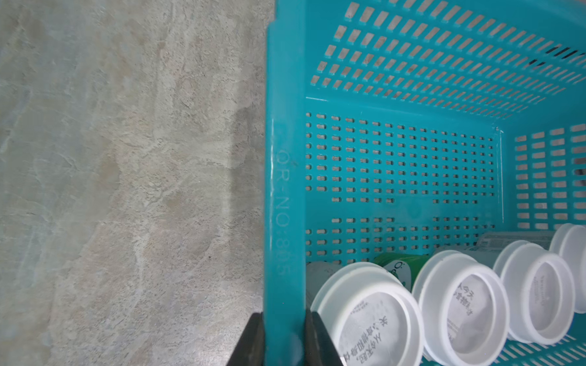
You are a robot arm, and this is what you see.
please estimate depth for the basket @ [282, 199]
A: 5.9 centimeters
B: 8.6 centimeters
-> B
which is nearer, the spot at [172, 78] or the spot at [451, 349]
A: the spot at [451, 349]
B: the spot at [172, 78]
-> A
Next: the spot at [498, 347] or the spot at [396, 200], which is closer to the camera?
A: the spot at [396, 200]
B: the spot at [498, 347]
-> B
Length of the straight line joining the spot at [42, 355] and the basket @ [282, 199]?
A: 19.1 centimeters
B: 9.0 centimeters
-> A
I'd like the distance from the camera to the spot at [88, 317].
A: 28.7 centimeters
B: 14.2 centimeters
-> B
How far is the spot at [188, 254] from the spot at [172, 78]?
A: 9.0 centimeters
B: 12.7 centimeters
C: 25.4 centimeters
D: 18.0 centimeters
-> B
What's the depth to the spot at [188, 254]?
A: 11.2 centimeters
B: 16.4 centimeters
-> B
